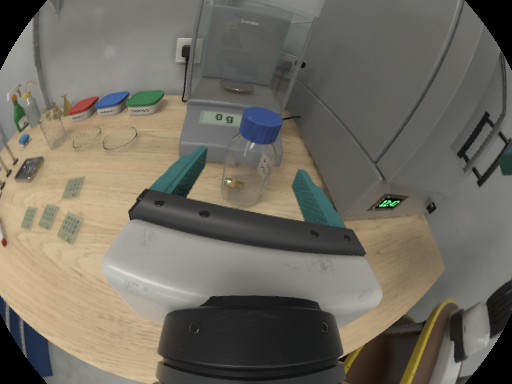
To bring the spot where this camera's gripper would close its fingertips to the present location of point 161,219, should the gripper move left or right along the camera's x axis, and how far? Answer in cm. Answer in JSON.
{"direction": "left", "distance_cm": 3.1}

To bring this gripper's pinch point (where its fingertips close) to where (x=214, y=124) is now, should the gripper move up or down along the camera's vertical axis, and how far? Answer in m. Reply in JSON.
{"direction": "up", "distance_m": 0.103}

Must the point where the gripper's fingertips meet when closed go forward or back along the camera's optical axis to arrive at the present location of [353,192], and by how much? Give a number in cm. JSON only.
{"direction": "forward", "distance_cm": 6.9}

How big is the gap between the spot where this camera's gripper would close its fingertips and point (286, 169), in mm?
186

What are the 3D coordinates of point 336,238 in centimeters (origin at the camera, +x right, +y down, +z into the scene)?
(4.0, 2.3, 7.6)

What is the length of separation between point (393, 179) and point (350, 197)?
86mm

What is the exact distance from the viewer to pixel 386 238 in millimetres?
306

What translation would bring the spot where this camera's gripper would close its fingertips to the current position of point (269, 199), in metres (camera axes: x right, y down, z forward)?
(0.028, 0.040, 0.110)

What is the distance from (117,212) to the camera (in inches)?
8.00

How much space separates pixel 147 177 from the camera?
257mm

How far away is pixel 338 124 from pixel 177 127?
358mm

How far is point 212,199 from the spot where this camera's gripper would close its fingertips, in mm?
111

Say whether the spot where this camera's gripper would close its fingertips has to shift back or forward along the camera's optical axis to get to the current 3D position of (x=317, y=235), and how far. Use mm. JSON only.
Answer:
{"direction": "back", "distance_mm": 110}

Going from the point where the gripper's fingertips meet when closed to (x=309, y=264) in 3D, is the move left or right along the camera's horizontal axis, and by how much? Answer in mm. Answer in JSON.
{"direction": "right", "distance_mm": 24}

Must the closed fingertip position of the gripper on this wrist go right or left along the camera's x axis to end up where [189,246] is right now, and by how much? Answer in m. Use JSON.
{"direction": "left", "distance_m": 0.017}

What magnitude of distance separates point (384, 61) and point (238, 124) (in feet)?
0.966

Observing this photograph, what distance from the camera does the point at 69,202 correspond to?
17.5cm

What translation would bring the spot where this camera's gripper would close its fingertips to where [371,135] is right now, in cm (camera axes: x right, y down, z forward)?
(18.3, -6.1, 2.9)

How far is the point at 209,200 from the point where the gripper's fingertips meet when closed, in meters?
0.112

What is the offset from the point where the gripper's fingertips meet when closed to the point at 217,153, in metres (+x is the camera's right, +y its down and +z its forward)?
(-0.066, -0.044, 0.118)
